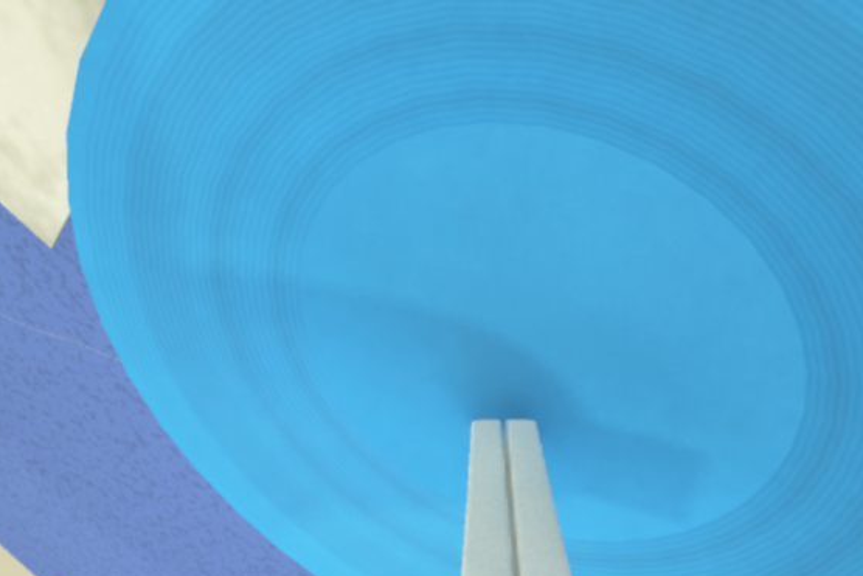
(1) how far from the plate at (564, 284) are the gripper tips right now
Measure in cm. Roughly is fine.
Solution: Roughly 4 centimeters
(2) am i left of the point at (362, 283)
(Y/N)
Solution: N
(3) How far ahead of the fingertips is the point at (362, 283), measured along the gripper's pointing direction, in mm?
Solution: Roughly 17 millimeters
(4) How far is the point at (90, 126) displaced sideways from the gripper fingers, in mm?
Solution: 66 millimeters left
